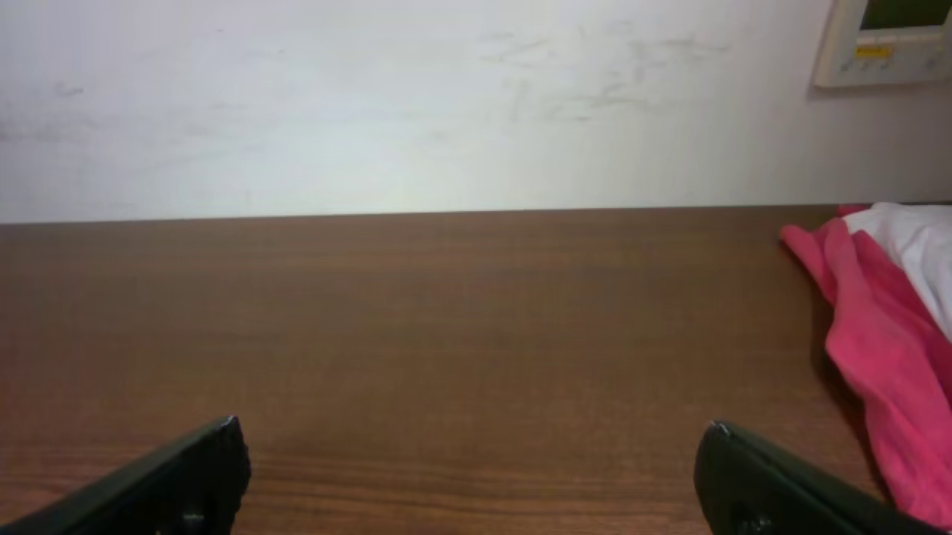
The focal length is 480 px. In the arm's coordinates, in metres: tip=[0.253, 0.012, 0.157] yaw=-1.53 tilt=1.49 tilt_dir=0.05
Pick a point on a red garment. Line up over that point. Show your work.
Red garment: at (878, 349)
Going straight down, the gripper lands: below the image
Gap right in the image ≈ 0.283 m
Gap up in the image ≈ 0.208 m
Image right, in the arm's axes = (cos(yaw), sin(yaw)) = (cos(-1.53), sin(-1.53)) = (0.041, -0.999)
Image up, in the arm's axes = (-sin(yaw), cos(yaw)) = (0.999, 0.041)
Move = gap right × image right + gap up × image up = 0.283 × (0.041, -0.999) + 0.208 × (0.999, 0.041) = (0.219, -0.274) m
Goal = tip + move = (0.253, 0.012) + (0.219, -0.274) = (0.472, -0.262) m
Distance to move = √(0.219² + (-0.274)²) = 0.351 m
Lined up before the move (within 0.02 m)? 0.351 ≥ 0.02, so no
